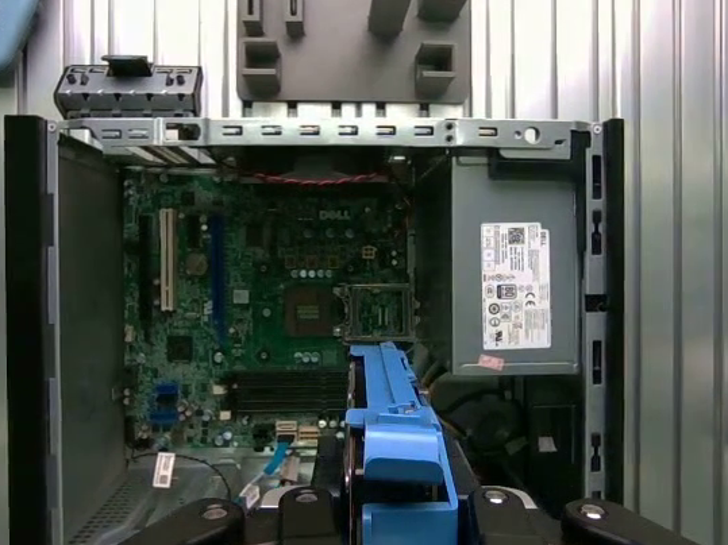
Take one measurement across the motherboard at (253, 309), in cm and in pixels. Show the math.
True size ~ 24.5 cm
Edge pixels: (124, 309), (413, 309)
Apparent size = 413 - 124 = 289 px
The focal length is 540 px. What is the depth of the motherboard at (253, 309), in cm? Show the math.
Depth = focal length * true size / apparent size = 540 * 24.5 / 289 = 45.8 cm
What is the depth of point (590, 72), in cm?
49.4
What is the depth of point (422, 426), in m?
0.13
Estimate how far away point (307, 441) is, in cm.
45.3
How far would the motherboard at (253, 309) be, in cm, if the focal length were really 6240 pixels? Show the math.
Depth = focal length * true size / apparent size = 6240 * 24.5 / 289 = 529.0 cm
